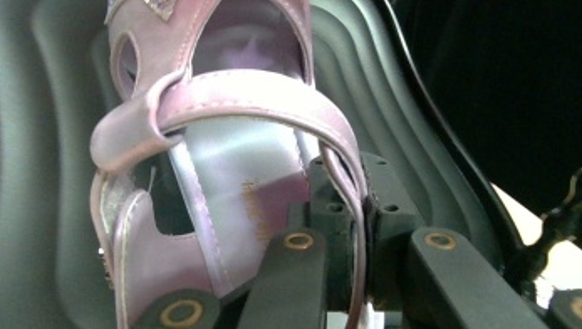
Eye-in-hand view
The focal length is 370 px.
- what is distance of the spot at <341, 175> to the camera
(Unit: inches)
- Maybe 3.4 in.
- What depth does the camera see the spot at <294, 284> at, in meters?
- 0.061 m, roughly.
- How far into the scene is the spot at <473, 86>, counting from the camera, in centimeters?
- The depth is 116.6 cm.
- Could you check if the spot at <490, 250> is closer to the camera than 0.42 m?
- Yep.
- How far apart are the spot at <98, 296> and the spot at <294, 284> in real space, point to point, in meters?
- About 0.106 m.
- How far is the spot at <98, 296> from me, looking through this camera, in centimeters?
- The depth is 13.5 cm.
